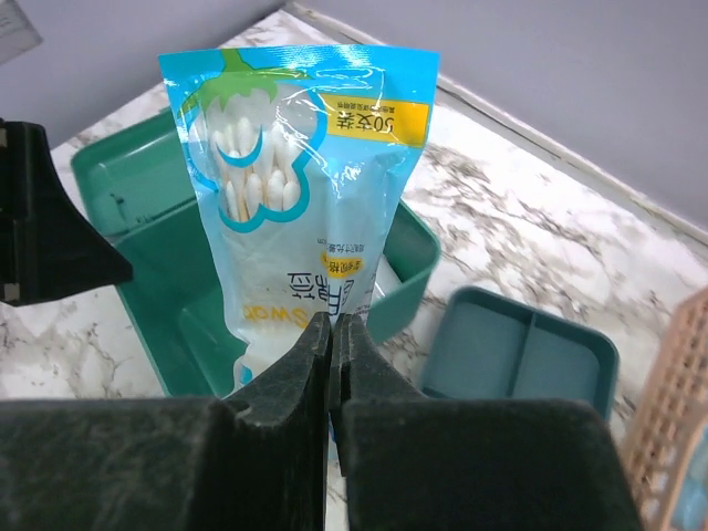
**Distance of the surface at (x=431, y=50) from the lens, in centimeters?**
approximately 58.0 cm

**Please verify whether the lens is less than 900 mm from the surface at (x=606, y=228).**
yes

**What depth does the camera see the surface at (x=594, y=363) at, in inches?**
approximately 15.9 in

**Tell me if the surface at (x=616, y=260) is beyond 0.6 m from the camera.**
no

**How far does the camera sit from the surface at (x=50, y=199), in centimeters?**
approximately 25.0 cm

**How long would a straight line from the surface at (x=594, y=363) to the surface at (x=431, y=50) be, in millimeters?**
approximately 437 mm

